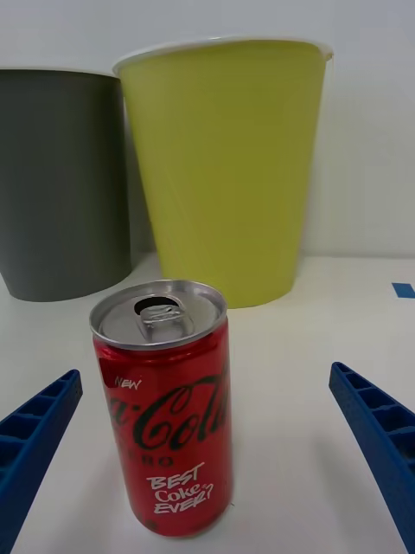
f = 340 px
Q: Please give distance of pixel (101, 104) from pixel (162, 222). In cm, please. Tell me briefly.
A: Close to 13.3 cm.
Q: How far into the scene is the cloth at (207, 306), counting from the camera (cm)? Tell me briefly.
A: I don't see any cloth in this image.
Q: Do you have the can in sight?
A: yes
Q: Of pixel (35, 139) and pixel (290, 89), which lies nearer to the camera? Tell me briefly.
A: Pretty sure it's pixel (290, 89).
